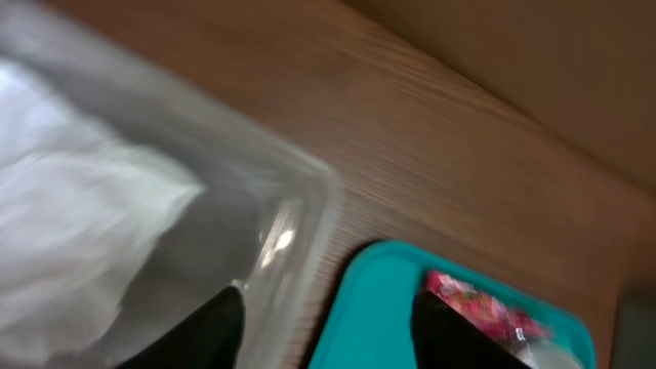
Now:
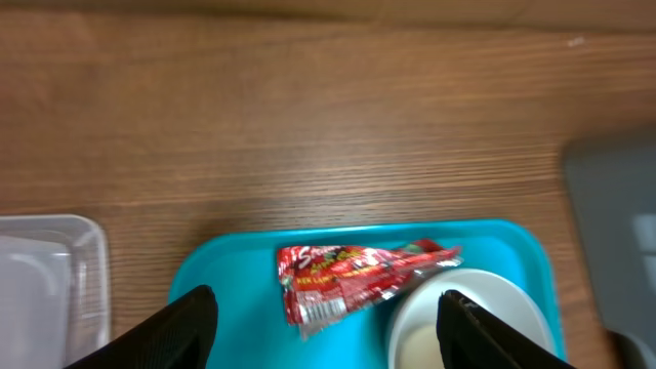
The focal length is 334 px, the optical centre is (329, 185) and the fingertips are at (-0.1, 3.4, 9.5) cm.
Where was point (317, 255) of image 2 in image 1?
[458, 291]
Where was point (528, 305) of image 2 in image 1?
out of view
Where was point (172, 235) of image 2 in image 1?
[355, 221]
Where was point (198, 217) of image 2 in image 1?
[377, 216]
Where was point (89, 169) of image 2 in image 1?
[317, 139]
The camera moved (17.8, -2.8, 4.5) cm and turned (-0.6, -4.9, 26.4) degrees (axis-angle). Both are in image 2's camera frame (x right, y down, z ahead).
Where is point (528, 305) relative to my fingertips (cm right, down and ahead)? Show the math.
In image 1: out of view, so can't triangulate
Depth by eye ~ 24.0 cm
Right of the camera = (x - centre x) * depth / focal length = (528 - 329) * 24.0 / 334 = 14.3 cm
Down from the camera = (y - centre y) * depth / focal length = (305 - 185) * 24.0 / 334 = 8.6 cm
From the fingertips = (right, down, depth) - fingertips = (14.3, 8.6, 24.0) - (-0.1, 3.4, 9.5) = (14.4, 5.2, 14.5) cm
Would the fingertips close on that exact spot? no
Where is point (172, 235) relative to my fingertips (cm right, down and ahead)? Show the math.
In image 1: (355, 221)
Lens distortion: small
Without the rotation = (355, 221) rotated by (0.6, 4.9, -26.4) degrees = (396, 196)
Parallax in x = 396 - 172 = 224 px
Pixels from centre = 396 - 329 = 67 px
Depth = (focal length * move right - pixels from centre * move ahead) / parallax = (334 * 17.8 - 67 * 4.5) / 224 = (5945.2 - 301.5) / 224 = 5643.7 / 224 = 25.2 cm
Right of the camera = (x - centre x) * depth / focal length = (172 - 329) * 25.2 / 334 = -11.8 cm
Down from the camera = (y - centre y) * depth / focal length = (235 - 185) * 25.2 / 334 = 3.8 cm
From the fingertips = (right, down, depth) - fingertips = (-11.8, 3.8, 25.2) - (-0.1, 3.4, 9.5) = (-11.7, 0.4, 15.7) cm
Would the fingertips close on that exact spot? no
